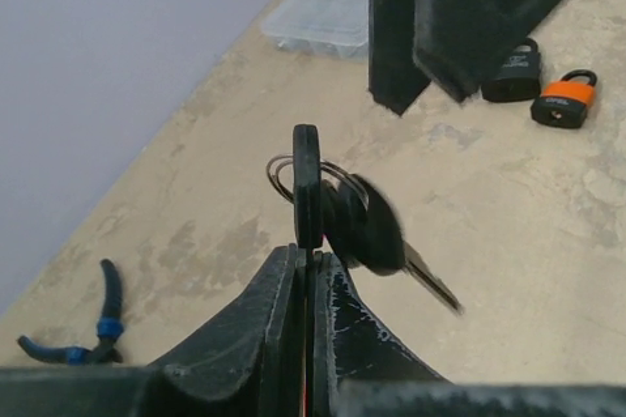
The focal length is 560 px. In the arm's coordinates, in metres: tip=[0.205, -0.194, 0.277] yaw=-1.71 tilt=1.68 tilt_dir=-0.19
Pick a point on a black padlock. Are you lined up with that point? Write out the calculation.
Black padlock: pixel (516, 80)
Going straight down, the gripper lands: below the image
Gap right in the image ≈ 0.093 m
Gap up in the image ≈ 0.362 m
Image right, in the arm's axes = (cos(yaw), sin(yaw)) = (cos(-1.71), sin(-1.71)) = (-0.139, -0.990)
Image up, in the arm's axes = (-sin(yaw), cos(yaw)) = (0.990, -0.139)
Move = gap right × image right + gap up × image up = 0.093 × (-0.139, -0.990) + 0.362 × (0.990, -0.139) = (0.345, -0.142) m
New position = tip + move = (0.205, -0.194) + (0.345, -0.142) = (0.550, -0.336) m
Length of the move = √(0.345² + (-0.142)²) = 0.373 m
Lined up (within 0.02 m)? 0.373 ≥ 0.02, so no
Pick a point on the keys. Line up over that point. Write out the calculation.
Keys: pixel (366, 226)
Going straight down, the gripper lands: below the image
Gap right in the image ≈ 0.024 m
Gap up in the image ≈ -0.012 m (measured parallel to the ground, though from here the point appears above the landing spot)
Image right, in the arm's axes = (cos(yaw), sin(yaw)) = (cos(-1.71), sin(-1.71)) = (-0.139, -0.990)
Image up, in the arm's axes = (-sin(yaw), cos(yaw)) = (0.990, -0.139)
Move = gap right × image right + gap up × image up = 0.024 × (-0.139, -0.990) + (-0.012) × (0.990, -0.139) = (-0.015, -0.022) m
New position = tip + move = (0.205, -0.194) + (-0.015, -0.022) = (0.190, -0.216) m
Length of the move = √((-0.015)² + (-0.022)²) = 0.027 m
Already lined up (within 0.02 m)? 0.027 ≥ 0.02, so no
